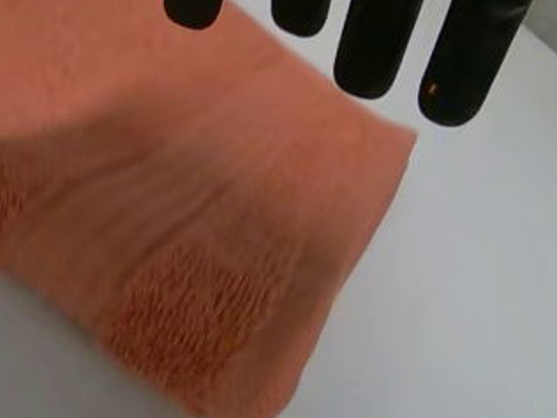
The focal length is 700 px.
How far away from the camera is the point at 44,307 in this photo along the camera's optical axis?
175mm

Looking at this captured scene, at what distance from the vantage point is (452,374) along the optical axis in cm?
25.4

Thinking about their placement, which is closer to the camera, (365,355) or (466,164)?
(365,355)

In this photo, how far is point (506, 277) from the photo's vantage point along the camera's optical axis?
1.040 ft

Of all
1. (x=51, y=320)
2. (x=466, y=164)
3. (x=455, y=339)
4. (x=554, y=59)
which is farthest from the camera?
(x=554, y=59)

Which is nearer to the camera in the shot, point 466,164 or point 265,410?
point 265,410

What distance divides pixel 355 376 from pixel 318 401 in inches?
0.78

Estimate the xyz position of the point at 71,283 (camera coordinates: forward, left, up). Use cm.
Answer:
(18.3, 5.6, -2.0)

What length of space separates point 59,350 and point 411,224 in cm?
17.2

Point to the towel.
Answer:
(145, 184)

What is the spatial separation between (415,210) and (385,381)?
98 millimetres

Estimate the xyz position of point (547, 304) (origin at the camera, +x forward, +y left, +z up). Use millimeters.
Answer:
(325, -118, -42)

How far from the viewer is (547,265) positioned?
349 millimetres

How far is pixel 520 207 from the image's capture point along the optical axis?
0.37 metres

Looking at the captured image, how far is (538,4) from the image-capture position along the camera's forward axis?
2.076ft

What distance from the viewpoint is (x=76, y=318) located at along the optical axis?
7.18 inches

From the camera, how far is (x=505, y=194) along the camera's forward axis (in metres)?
0.37

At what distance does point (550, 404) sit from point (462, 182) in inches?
4.54
